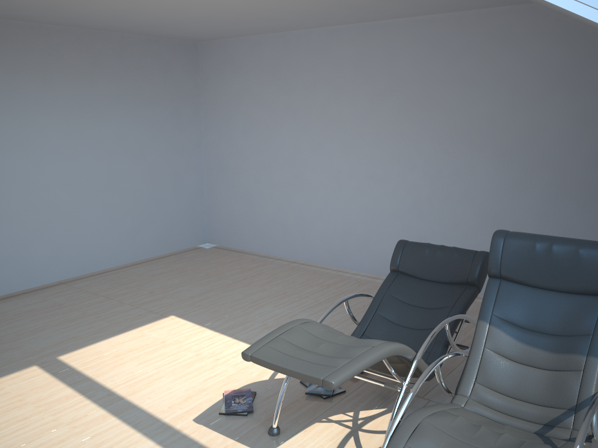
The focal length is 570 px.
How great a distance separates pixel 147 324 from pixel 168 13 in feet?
10.0

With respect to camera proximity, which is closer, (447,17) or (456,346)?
(456,346)

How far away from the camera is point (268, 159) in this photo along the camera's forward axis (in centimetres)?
757

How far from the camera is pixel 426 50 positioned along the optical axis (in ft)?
19.6

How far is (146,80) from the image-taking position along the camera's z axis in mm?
7409

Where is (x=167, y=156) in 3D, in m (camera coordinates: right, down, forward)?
(-1.79, -0.92, 7.81)

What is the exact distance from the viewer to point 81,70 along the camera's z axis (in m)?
6.68

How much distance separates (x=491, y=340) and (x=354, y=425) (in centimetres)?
106

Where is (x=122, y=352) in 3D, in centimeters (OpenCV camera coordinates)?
(-148, 108, 483)

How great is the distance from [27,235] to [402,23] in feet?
15.5

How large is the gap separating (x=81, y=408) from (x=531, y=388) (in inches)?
114

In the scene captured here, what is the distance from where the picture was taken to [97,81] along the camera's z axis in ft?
22.5

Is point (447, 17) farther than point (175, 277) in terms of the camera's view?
No

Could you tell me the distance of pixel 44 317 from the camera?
224 inches

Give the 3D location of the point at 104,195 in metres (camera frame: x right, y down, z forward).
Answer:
(-2.40, -0.36, 7.12)

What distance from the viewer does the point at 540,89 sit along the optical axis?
17.5ft

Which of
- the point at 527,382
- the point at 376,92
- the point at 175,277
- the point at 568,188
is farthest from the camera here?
the point at 175,277

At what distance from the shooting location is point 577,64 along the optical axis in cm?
511

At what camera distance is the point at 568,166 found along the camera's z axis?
17.4ft

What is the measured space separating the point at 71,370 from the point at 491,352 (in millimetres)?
3177

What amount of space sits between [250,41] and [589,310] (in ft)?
18.5

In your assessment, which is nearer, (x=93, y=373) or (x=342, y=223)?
(x=93, y=373)

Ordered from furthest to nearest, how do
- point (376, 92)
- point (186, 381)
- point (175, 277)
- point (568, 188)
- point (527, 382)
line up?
1. point (175, 277)
2. point (376, 92)
3. point (568, 188)
4. point (186, 381)
5. point (527, 382)
